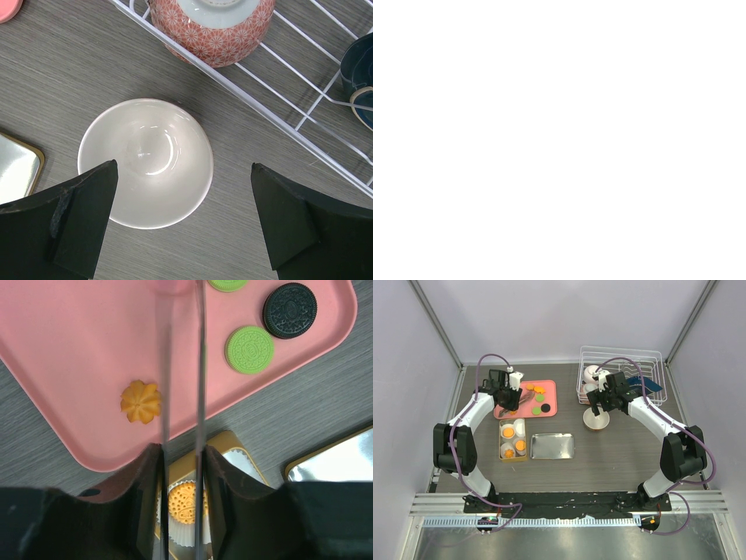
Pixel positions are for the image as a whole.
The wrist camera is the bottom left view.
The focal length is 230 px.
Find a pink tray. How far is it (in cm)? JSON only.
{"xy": [70, 351], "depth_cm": 22.0}
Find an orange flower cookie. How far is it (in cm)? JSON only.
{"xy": [140, 401], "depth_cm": 22.0}
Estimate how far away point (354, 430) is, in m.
0.243
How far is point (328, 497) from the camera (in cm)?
3.3
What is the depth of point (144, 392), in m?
0.220
